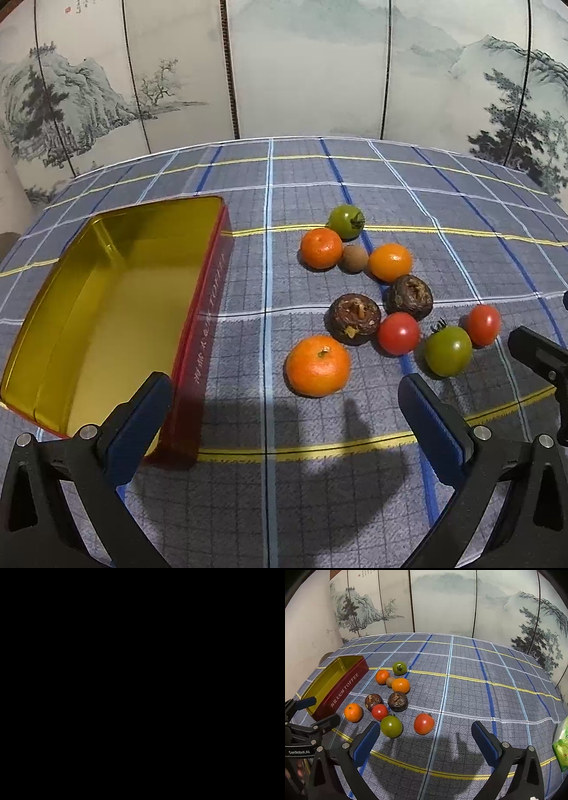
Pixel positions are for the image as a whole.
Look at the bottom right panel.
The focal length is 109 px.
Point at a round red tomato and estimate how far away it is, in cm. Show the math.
Location: (424, 723)
Edges: (416, 716), (430, 731)
Size in the image = sqrt((430 - 416)^2 + (731 - 716)^2) = 21 px
Physical size: about 3.2 cm
Distance = focal length * physical size / size in the image = 109 * 3.2 / 21 = 16.6 cm
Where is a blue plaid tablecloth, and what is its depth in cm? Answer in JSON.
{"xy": [471, 693], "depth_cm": 22.6}
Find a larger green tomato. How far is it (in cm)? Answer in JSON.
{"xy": [391, 726], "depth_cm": 15.0}
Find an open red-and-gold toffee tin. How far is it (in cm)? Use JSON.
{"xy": [343, 685], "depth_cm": 22.1}
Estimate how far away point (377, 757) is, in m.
0.14
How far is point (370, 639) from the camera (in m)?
0.55
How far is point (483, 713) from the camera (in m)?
0.19
